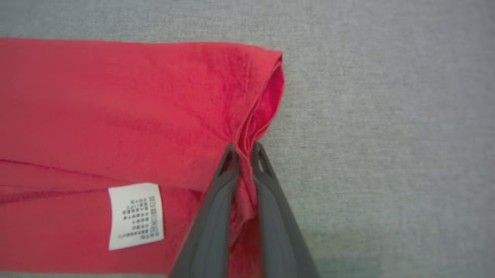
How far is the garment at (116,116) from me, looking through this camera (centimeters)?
11.0cm
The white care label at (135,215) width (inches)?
1.1in
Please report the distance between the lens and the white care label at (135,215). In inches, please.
4.0in
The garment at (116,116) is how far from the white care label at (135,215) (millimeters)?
58mm
